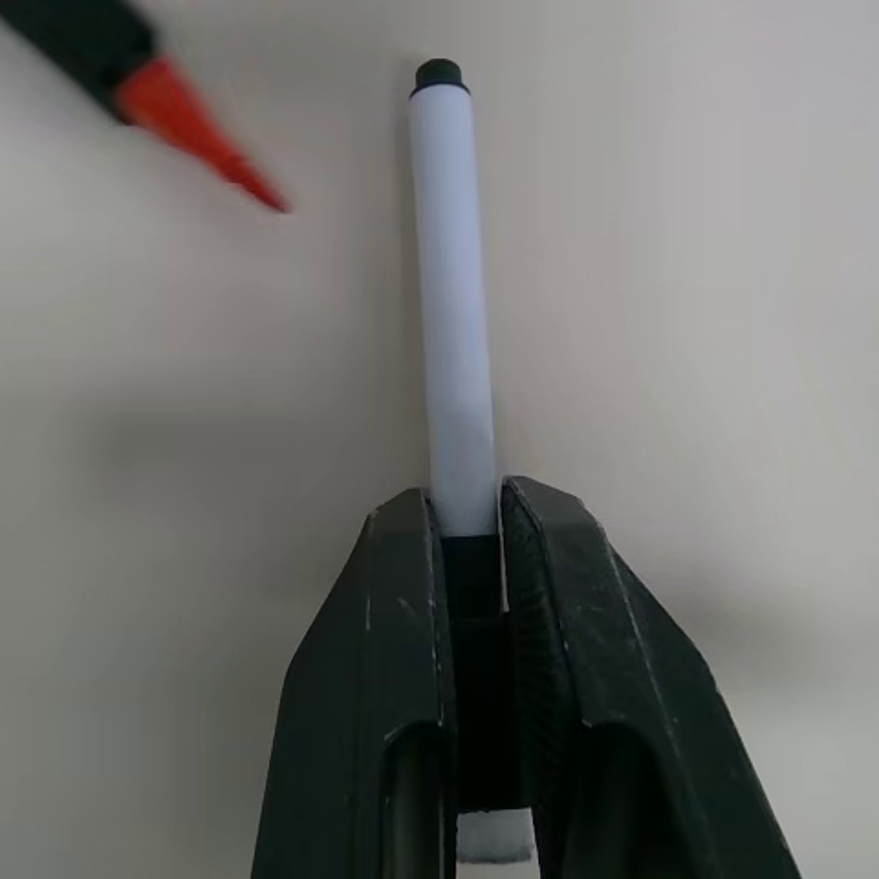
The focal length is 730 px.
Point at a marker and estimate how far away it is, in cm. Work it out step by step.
Pixel: (97, 41)
Opposite edges: (121, 121), (171, 65)
Size in the image = sqrt((171 - 121)**2 + (121 - 65)**2) = 75 px
Actual size ~ 1.1 cm
Depth = focal length * actual size / size in the image = 730 * 1.1 / 75 = 10.7 cm
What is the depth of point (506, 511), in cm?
8.7
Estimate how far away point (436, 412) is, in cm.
9.4
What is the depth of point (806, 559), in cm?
11.5
